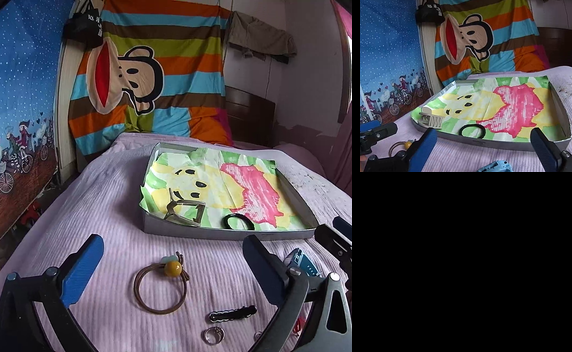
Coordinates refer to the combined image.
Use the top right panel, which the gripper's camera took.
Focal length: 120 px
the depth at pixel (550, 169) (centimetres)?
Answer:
It's about 5 cm away.
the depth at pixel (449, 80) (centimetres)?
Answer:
It's about 142 cm away.
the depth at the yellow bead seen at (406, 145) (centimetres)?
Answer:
It's about 20 cm away.
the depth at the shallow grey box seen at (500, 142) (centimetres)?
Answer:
It's about 17 cm away.
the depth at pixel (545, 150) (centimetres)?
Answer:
It's about 6 cm away.
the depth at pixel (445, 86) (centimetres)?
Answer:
It's about 147 cm away.
